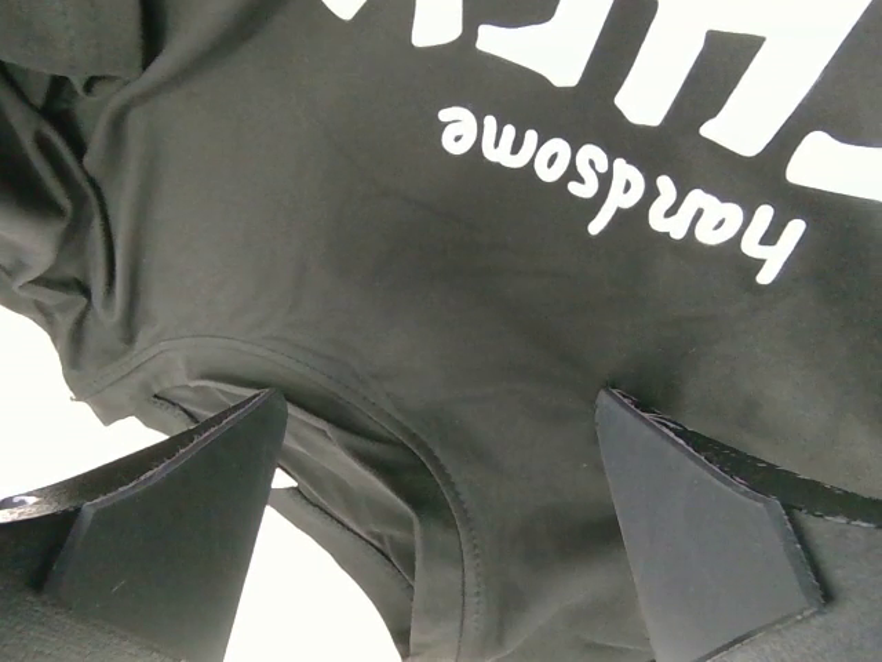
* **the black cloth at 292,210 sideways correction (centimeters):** 4.6 to the left
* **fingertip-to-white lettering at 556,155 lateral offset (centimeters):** 2.8 to the right
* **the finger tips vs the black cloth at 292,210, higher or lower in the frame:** lower
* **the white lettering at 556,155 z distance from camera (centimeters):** 12.6
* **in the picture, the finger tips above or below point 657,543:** above
